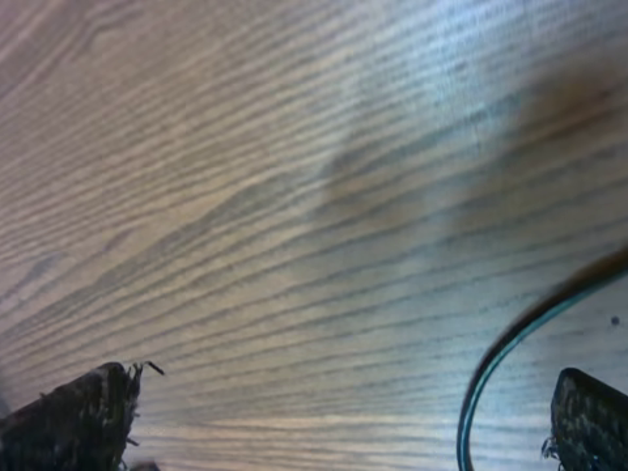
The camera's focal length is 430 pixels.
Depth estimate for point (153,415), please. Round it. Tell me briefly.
27 centimetres from the camera.
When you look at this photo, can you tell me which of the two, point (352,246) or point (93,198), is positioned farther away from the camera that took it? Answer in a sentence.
It's point (93,198).
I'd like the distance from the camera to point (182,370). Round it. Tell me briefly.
About 25 centimetres.
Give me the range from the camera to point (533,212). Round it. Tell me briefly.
Maybe 14 centimetres.
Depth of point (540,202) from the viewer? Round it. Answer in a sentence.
It's 14 centimetres away.
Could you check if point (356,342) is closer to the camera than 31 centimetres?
Yep
